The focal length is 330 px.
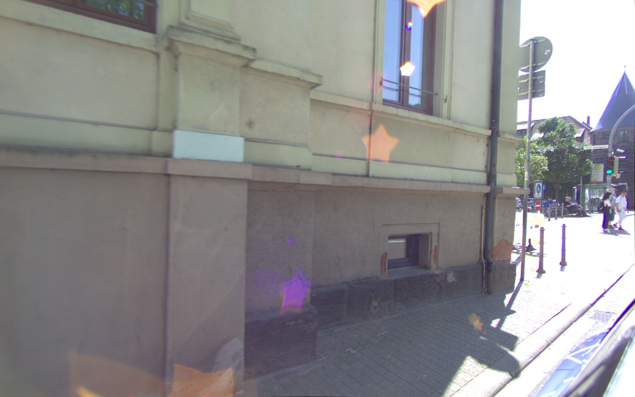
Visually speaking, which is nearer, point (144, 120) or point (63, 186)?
point (63, 186)

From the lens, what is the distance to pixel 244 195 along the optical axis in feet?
8.20

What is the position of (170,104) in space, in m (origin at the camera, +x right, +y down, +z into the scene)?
(-0.97, -0.59, 2.23)

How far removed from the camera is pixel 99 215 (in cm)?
191

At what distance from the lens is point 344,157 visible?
3.57m

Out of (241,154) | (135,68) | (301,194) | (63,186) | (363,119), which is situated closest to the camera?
(63,186)

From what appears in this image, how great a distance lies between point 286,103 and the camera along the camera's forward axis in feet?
9.03

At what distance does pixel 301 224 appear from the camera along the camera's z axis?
3258mm

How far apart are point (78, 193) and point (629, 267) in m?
9.53

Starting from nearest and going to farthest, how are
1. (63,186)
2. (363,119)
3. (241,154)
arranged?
(63,186) < (241,154) < (363,119)

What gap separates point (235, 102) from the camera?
250 centimetres

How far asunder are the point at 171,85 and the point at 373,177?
2205 millimetres

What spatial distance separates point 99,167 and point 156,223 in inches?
17.4

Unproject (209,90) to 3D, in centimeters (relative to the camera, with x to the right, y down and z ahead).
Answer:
(-71, -69, 226)

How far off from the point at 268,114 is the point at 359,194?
1.45 meters

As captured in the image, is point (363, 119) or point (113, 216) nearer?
point (113, 216)

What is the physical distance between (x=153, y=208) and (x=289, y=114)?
130cm

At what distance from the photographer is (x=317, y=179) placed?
127 inches

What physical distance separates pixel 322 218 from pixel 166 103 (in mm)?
1793

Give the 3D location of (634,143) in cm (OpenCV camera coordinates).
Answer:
(4613, -705, 4722)

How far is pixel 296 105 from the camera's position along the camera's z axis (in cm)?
279

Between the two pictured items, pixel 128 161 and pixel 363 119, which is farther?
pixel 363 119

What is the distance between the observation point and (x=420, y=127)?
163 inches
